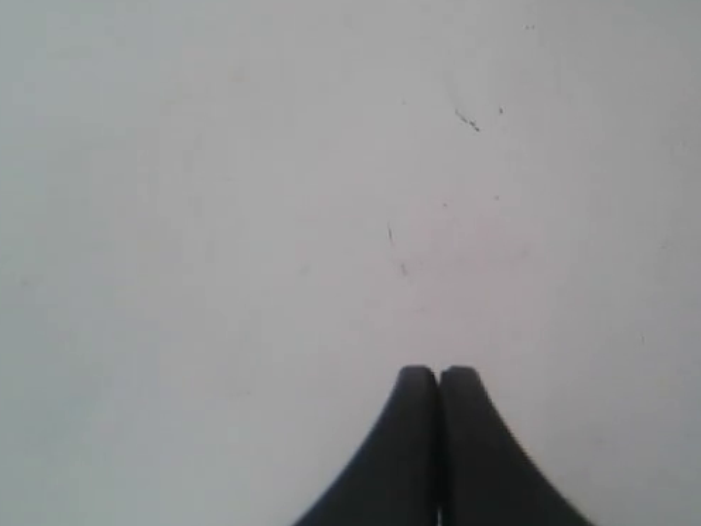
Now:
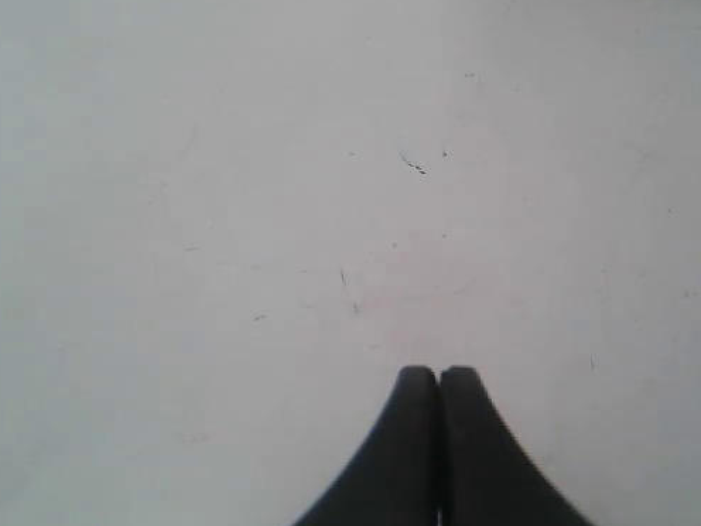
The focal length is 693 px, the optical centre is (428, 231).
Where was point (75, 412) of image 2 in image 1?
[114, 355]
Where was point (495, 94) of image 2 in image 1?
[556, 51]
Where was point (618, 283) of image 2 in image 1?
[678, 263]
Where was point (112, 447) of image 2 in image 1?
[151, 395]
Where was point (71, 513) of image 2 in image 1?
[108, 460]
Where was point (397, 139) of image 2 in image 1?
[451, 93]
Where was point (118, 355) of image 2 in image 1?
[158, 300]
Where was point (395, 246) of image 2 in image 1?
[445, 207]
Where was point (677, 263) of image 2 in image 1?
out of view
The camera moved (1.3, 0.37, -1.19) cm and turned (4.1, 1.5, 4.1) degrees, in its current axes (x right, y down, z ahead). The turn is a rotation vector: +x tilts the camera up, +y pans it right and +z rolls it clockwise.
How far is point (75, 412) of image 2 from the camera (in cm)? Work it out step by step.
Match in image 1: (114, 355)
Lens distortion: small
With the camera's turn undone = (114, 355) rotated by (-4.1, -1.5, -4.1) degrees = (98, 432)
Shift in x = 98 - 75 = 23 px
Pixels from centre = 98 - 428 = -330 px
Depth = (focal length * move right - pixels from centre * move ahead) / shift = (693 * 1.3 - (-330) * (-1.19)) / 23 = (900.9 - 392.7) / 23 = 508.2 / 23 = 22.1 cm
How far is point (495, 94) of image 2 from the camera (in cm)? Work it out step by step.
Match in image 1: (556, 51)
Lens distortion: small
With the camera's turn undone = (556, 51) rotated by (-4.1, -1.5, -4.1) degrees = (524, 96)
Shift in x = 524 - 495 = 29 px
Pixels from centre = 524 - 428 = 96 px
Depth = (focal length * move right - pixels from centre * move ahead) / shift = (693 * 1.3 - 96 * (-1.19)) / 29 = (900.9 - (-114.24)) / 29 = 1015.14 / 29 = 35.0 cm
